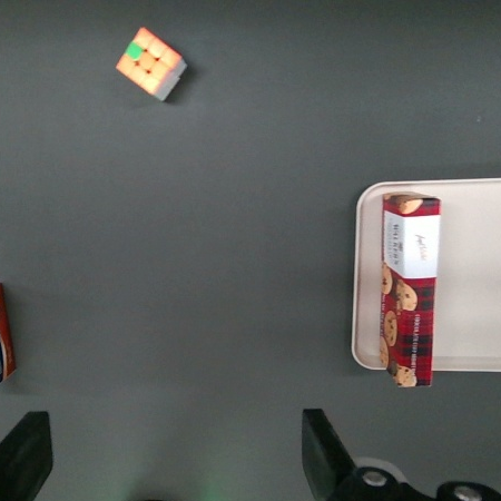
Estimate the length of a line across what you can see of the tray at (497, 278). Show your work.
Real size ≈ 25.7 cm
Edges: (454, 180), (454, 370)
Apparent size = 370 - 180 = 190 px
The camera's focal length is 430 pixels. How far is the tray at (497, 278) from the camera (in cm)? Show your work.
Distance from the camera = focal length × real size / apparent size = 430 × 25.7 / 190 = 58.2 cm
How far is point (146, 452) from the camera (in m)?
0.712
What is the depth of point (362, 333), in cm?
60.6
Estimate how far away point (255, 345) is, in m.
0.639
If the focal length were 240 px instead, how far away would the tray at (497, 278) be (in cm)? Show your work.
Distance from the camera = focal length × real size / apparent size = 240 × 25.7 / 190 = 32.5 cm
